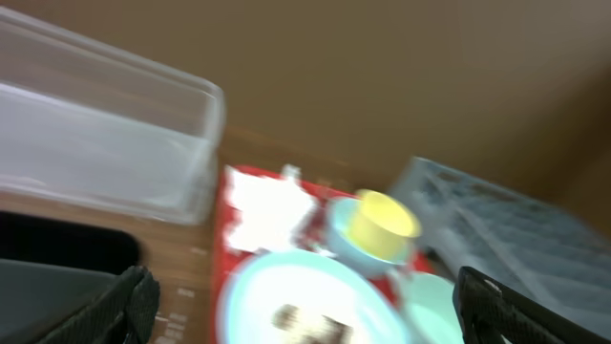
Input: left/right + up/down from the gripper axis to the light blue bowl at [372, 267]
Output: The sideways and vertical offset from the gripper's axis to the light blue bowl at [372, 267] is 3.1in right and 7.3in down.
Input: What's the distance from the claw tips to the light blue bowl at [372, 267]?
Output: The Euclidean distance from the gripper fingertips to the light blue bowl at [372, 267] is 11.3in.
